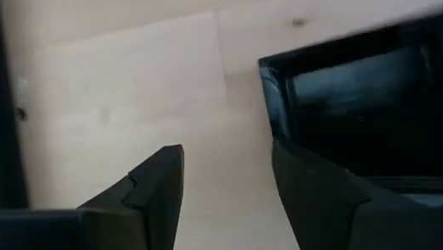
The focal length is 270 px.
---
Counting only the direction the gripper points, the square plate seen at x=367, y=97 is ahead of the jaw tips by 0.011 m.
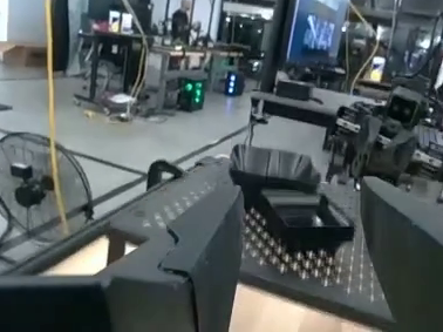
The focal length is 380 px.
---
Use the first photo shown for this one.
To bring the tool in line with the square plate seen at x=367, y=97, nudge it right.
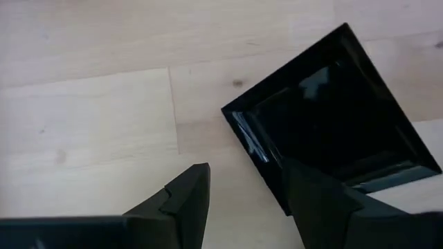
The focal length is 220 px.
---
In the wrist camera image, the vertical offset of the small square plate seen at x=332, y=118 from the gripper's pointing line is 0.019 m up.
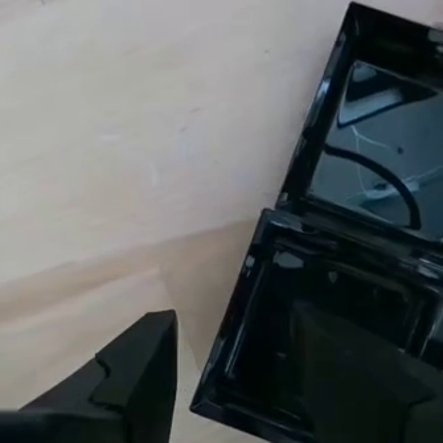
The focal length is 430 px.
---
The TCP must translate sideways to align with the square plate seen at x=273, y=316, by 0.016 m right.
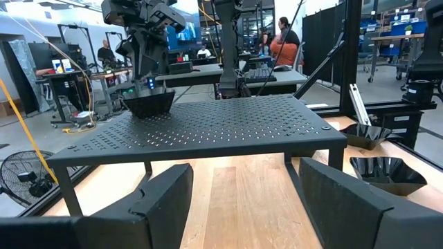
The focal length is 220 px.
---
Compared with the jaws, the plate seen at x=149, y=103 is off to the left.
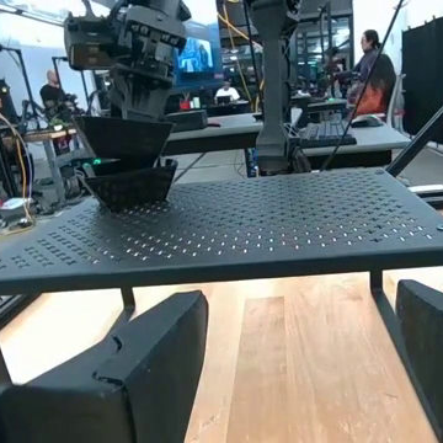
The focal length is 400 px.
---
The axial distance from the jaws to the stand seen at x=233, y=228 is 0.183 m.
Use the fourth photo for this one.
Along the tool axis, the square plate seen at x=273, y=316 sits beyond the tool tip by 0.020 m.
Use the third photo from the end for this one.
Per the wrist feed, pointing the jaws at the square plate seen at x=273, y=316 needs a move down.
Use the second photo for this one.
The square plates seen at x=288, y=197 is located 0.224 m from the end effector's fingertips.
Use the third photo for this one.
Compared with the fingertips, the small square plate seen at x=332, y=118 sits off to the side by 0.047 m right.
